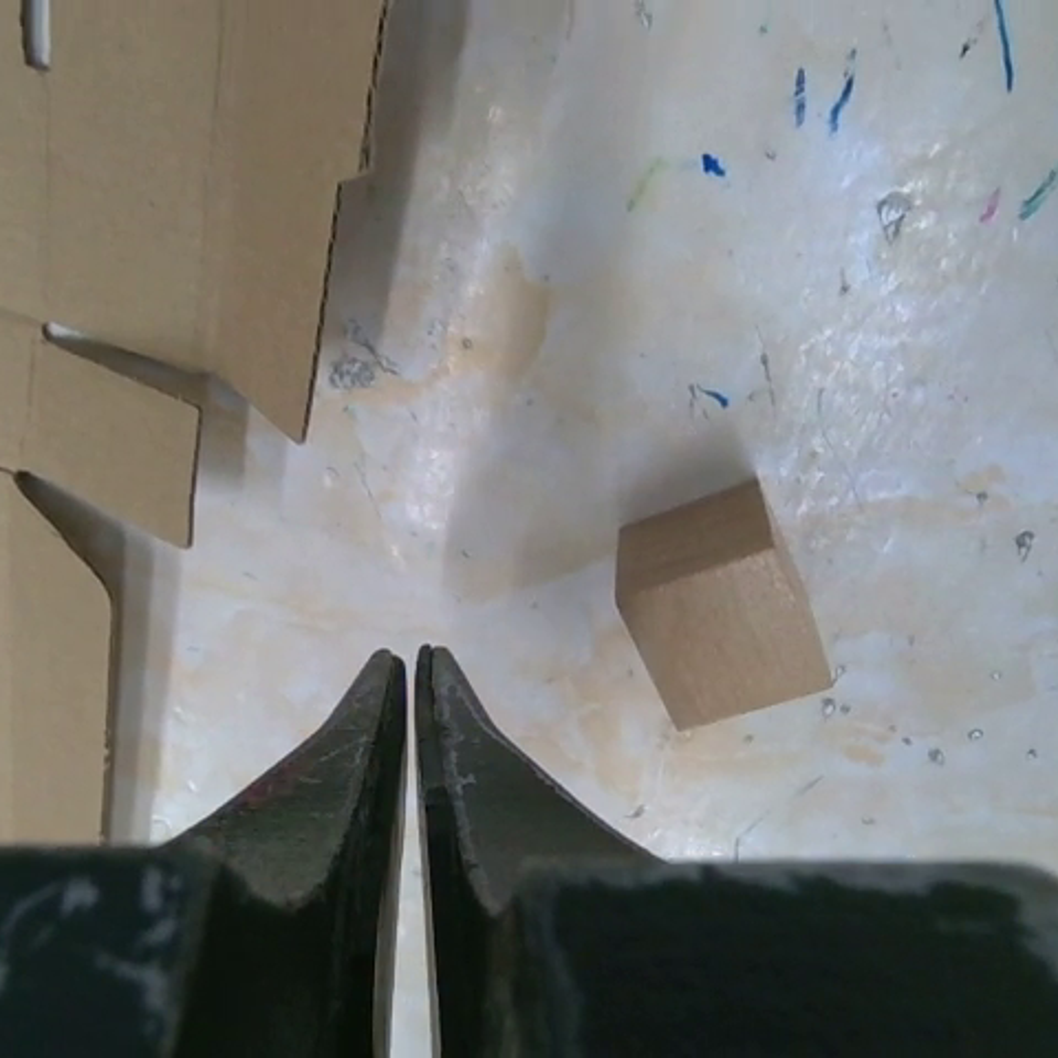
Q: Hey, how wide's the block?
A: 2.5cm or so.
